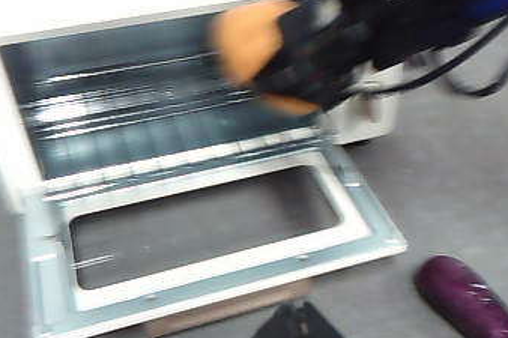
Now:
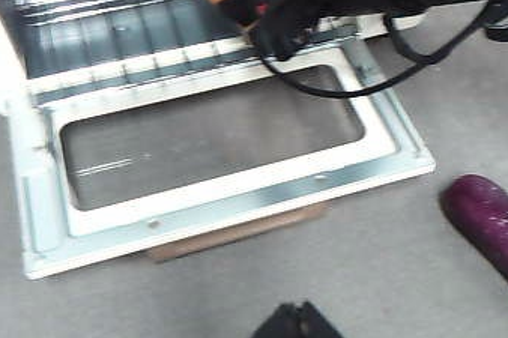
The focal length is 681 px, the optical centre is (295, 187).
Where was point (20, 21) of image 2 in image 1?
[38, 134]
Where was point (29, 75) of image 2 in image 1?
[45, 177]
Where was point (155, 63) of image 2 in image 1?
[158, 165]
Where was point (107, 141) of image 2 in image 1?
[110, 236]
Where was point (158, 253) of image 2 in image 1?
[155, 327]
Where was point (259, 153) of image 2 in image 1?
[248, 244]
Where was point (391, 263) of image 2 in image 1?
out of view
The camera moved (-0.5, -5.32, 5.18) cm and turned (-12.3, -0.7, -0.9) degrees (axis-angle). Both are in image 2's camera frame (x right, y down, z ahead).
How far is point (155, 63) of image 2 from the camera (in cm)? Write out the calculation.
In image 1: (158, 165)
Lens distortion: small
Without the rotation = (158, 165) rotated by (12.3, 0.7, 0.9) degrees = (164, 13)
Parallax in y = 13 - 63 = -50 px
Pixels from centre = 13 - 187 = -174 px
Depth = (focal length · move down - pixels from centre · move ahead) / parallax = (681 · (-5.32) - (-174) · 5.18) / (-50) = (-3622.92 - (-901.32)) / (-50) = -2721.6 / (-50) = 54.4 cm
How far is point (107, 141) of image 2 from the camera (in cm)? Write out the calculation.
In image 1: (110, 236)
Lens distortion: small
Without the rotation = (110, 236) rotated by (12.3, 0.7, 0.9) degrees = (118, 86)
Parallax in y = 86 - 141 = -55 px
Pixels from centre = 86 - 187 = -101 px
Depth = (focal length · move down - pixels from centre · move ahead) / parallax = (681 · (-5.32) - (-101) · 5.18) / (-55) = (-3622.92 - (-523.18)) / (-55) = -3099.74 / (-55) = 56.4 cm
